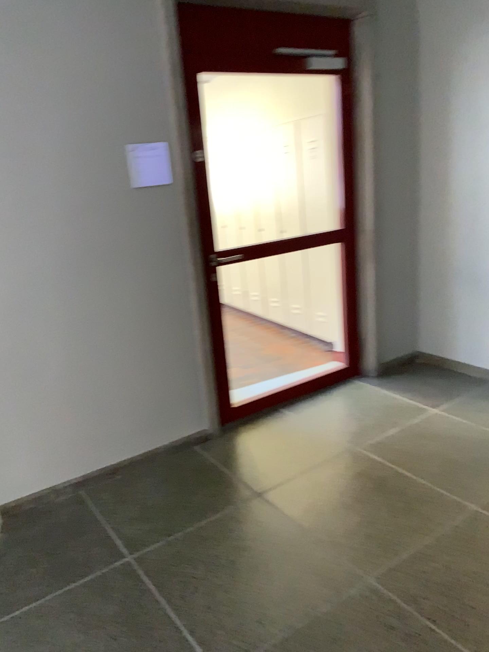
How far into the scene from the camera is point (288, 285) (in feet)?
16.2

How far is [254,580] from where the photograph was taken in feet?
6.89

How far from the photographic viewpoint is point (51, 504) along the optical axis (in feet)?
8.82

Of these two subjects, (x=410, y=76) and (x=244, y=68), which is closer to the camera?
(x=244, y=68)

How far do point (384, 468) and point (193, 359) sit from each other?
47.1 inches

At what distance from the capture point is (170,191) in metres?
2.84

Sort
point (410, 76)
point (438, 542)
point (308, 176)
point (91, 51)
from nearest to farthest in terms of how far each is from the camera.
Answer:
point (438, 542) < point (91, 51) < point (410, 76) < point (308, 176)

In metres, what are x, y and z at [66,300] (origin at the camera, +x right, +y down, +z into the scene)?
(-0.87, -0.09, 2.66)

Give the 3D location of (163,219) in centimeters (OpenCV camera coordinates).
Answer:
(-42, -53, 285)

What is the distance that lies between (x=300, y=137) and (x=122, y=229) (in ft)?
7.20

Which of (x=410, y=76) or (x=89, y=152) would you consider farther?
(x=410, y=76)

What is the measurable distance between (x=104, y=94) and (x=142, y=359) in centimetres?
135

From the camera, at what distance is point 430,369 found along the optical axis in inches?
157

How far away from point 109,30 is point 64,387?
175 cm

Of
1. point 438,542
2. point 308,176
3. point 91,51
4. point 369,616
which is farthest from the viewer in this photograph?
point 308,176

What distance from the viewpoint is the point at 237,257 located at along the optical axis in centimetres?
339

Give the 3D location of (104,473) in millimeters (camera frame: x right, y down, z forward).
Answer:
(-741, 825, 2881)

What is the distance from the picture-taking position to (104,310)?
9.10ft

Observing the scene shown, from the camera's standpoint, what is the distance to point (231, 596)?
2035mm

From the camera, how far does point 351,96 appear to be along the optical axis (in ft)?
11.6

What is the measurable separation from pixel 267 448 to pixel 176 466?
0.52m

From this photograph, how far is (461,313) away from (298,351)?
1.29 metres

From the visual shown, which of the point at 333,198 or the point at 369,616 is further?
the point at 333,198
